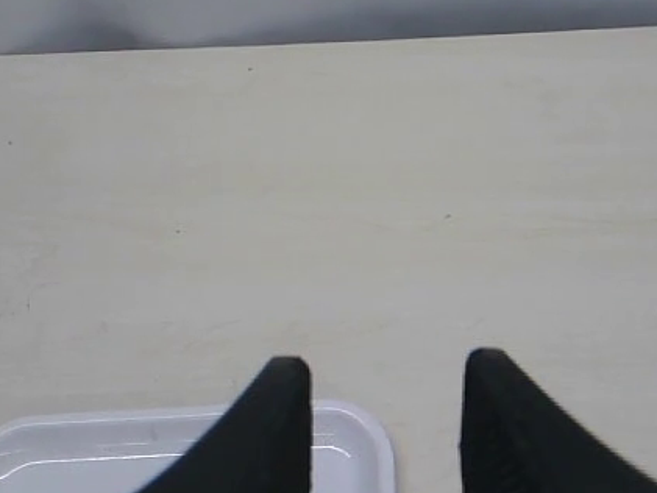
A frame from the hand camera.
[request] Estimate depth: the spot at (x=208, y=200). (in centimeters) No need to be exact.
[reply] 48 cm
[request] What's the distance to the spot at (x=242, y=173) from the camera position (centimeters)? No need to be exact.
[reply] 49 cm
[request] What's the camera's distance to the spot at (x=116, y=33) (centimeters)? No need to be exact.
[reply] 60 cm
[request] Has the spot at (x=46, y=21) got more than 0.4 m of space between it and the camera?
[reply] Yep
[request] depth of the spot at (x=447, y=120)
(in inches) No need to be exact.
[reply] 20 in
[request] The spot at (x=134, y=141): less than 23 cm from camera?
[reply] Nope
